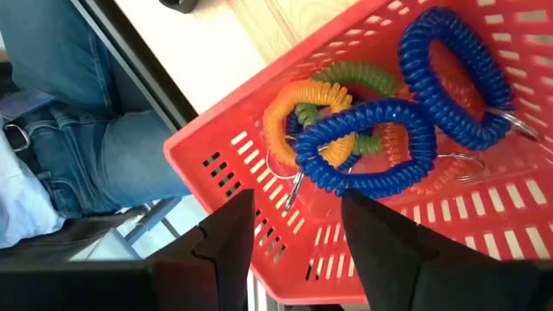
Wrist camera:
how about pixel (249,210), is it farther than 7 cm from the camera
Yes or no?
yes
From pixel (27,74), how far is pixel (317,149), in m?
0.73 m
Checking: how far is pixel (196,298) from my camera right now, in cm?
5 cm
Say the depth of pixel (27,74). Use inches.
23 in
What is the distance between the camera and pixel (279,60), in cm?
9 cm
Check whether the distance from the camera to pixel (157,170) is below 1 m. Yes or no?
yes
